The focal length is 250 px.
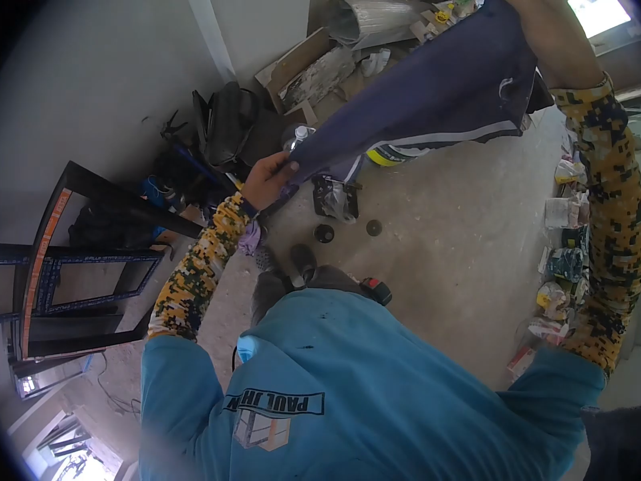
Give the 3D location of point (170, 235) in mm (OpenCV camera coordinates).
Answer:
(-856, -35, 1212)

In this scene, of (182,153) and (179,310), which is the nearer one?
(179,310)

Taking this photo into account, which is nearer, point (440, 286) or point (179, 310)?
point (179, 310)

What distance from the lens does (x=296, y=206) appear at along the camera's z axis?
137.9 centimetres

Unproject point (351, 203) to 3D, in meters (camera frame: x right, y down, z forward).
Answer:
(0.173, -0.207, 1.347)

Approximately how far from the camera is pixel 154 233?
1.093m

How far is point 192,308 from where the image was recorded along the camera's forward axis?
0.308 m

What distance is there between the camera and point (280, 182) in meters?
0.378

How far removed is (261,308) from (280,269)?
689mm

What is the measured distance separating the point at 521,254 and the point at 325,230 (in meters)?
1.743

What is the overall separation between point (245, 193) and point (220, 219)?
5.8cm

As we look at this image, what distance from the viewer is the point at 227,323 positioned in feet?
4.557

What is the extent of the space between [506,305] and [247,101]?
90.63 inches

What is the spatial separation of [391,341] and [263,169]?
0.319 meters

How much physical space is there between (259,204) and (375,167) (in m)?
1.123

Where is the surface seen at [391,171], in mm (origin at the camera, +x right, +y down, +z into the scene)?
(422, -412, 1385)

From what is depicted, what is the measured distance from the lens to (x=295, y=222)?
4.537 feet

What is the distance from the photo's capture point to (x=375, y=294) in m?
0.606

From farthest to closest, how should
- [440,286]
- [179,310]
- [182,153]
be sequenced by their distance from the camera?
[440,286]
[182,153]
[179,310]

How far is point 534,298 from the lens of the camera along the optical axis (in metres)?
1.593

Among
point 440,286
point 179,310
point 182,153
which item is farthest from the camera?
point 440,286

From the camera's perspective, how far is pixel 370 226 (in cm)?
142.8

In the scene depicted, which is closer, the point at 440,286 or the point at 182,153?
the point at 182,153
